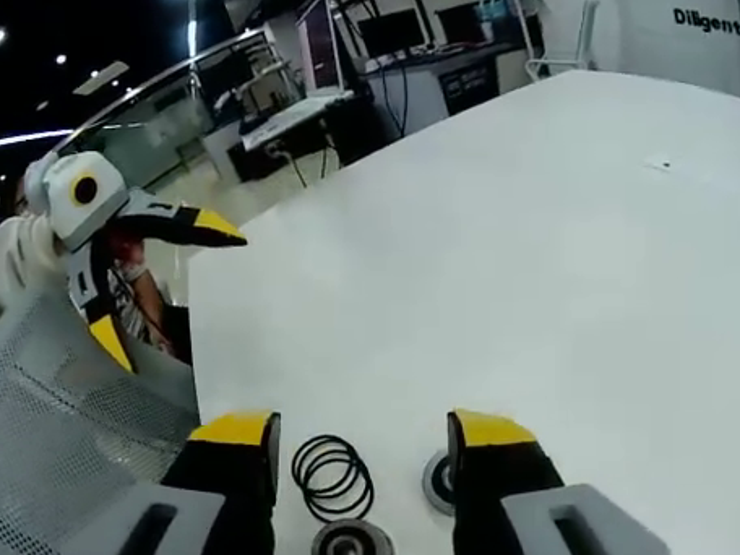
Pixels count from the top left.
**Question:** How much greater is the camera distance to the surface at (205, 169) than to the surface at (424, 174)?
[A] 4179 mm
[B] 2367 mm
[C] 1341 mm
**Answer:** [A] 4179 mm

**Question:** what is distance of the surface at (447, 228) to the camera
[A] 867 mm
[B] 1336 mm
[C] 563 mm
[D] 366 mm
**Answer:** [D] 366 mm

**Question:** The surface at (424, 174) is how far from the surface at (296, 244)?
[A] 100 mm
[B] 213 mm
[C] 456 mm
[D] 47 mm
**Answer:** [B] 213 mm

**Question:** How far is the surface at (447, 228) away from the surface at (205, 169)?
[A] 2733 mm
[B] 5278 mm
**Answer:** [B] 5278 mm

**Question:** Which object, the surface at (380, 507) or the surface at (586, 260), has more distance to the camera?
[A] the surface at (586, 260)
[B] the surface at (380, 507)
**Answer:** [A] the surface at (586, 260)

